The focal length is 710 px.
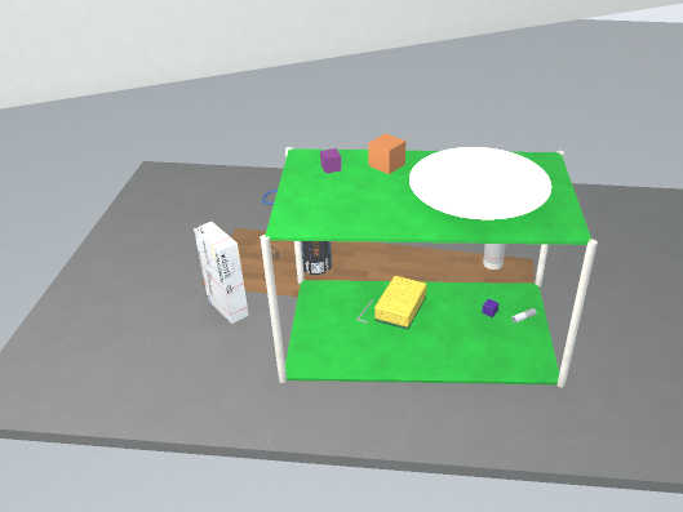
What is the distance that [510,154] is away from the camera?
1.226 metres

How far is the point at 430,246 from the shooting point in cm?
157.9

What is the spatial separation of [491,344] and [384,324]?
209 millimetres

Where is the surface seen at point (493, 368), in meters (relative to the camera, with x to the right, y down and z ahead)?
(0.274, 0.203, 1.262)

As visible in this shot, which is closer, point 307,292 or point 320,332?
point 320,332

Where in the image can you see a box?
(221, 271)

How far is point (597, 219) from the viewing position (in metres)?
1.642

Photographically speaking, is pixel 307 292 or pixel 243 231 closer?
pixel 307 292

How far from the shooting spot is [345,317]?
4.557 ft

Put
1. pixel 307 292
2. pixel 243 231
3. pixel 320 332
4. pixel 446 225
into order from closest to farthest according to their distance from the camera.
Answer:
pixel 446 225 < pixel 320 332 < pixel 307 292 < pixel 243 231

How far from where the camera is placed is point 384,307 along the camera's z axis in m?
1.354

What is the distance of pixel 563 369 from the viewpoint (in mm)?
1199

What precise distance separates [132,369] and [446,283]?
0.632 metres

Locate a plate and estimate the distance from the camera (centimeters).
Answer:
[480,183], 118.2 centimeters

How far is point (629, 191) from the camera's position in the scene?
1.738 metres

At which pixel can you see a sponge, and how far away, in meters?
(400, 302), 1.364 meters

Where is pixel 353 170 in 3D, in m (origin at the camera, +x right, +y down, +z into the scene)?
(0.020, -0.147, 1.237)

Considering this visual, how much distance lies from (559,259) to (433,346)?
0.403 m

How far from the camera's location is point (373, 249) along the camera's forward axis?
157.7 cm

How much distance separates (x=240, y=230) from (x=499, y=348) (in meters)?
0.673

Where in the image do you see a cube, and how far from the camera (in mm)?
[331,160], 1220 mm
